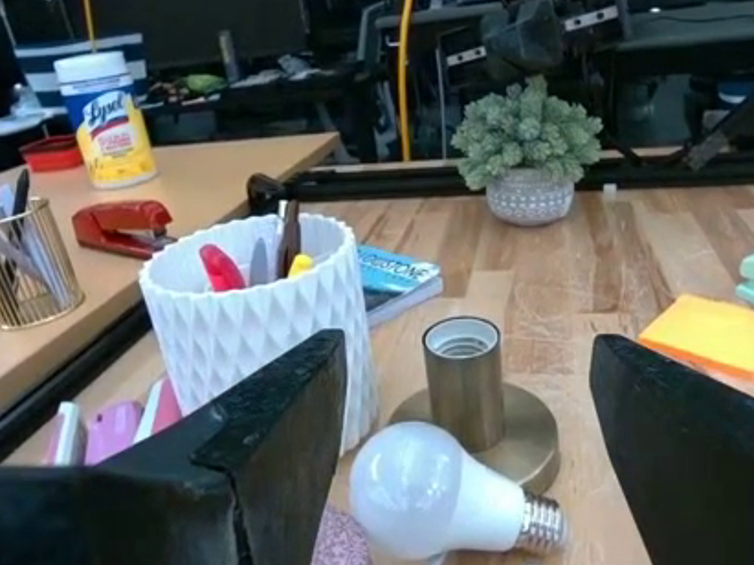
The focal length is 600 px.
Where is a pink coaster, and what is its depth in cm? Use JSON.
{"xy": [338, 540], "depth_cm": 24.3}
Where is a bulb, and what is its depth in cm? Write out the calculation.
Position in the image: (437, 503)
Opposite edges: (454, 438), (459, 548)
Apparent size = √((459 - 454)² + (548 - 438)²) = 110 px
Real size ≈ 4.5 cm
Distance from the camera = focal length × real size / apparent size = 600 × 4.5 / 110 = 24.5 cm
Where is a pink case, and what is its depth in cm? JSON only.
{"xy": [114, 424], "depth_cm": 35.4}
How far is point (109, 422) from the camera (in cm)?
35.5
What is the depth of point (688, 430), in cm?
7.5
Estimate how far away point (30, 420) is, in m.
0.403
